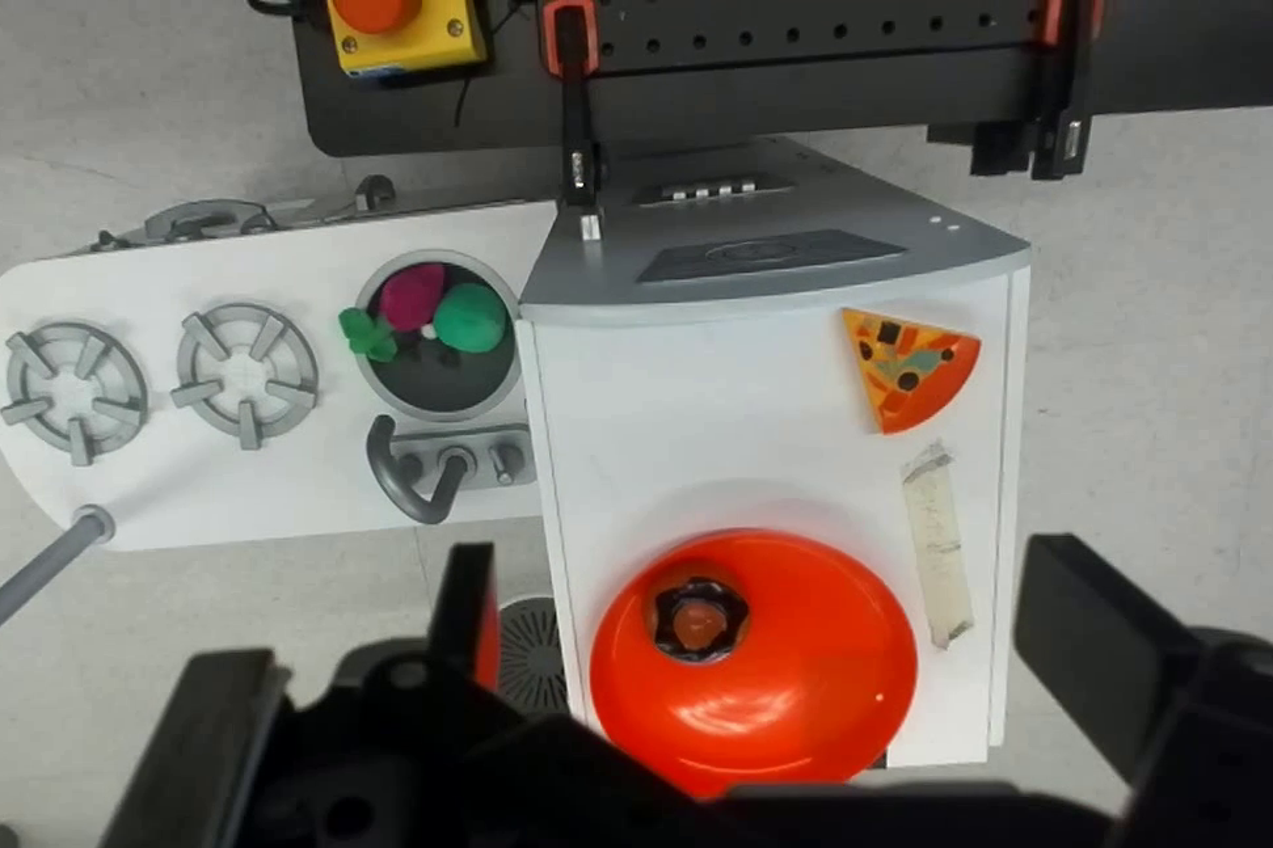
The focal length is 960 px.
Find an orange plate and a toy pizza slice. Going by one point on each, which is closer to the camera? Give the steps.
Orange plate: at (799, 680), depth ≈ 56.8 cm
Toy pizza slice: at (911, 372), depth ≈ 48.3 cm
Compare the depths: 48.3 < 56.8
Closer to the camera: toy pizza slice
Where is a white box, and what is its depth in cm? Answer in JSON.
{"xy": [696, 434], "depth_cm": 51.7}
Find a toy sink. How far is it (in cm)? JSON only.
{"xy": [439, 380], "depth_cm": 93.3}
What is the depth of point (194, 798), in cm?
9.2
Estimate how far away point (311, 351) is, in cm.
90.3
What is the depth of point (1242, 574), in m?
1.438
